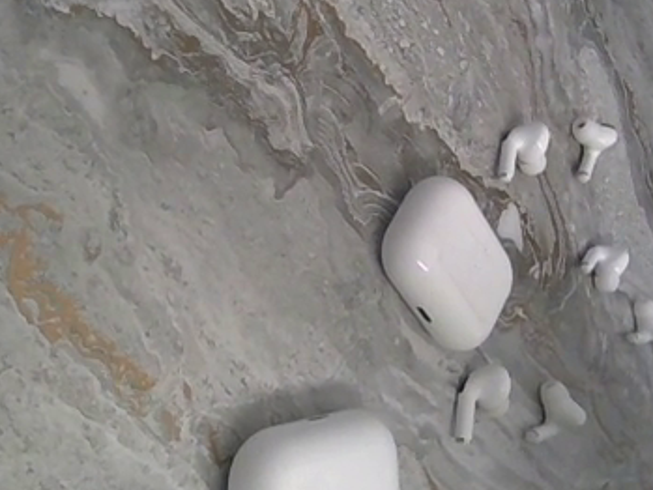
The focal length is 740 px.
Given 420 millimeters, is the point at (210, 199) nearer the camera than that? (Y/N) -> Y
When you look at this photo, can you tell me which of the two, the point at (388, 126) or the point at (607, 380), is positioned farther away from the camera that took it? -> the point at (607, 380)
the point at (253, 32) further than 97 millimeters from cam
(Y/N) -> Y
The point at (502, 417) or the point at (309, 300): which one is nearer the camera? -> the point at (309, 300)
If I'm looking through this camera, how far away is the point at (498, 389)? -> 281 millimeters
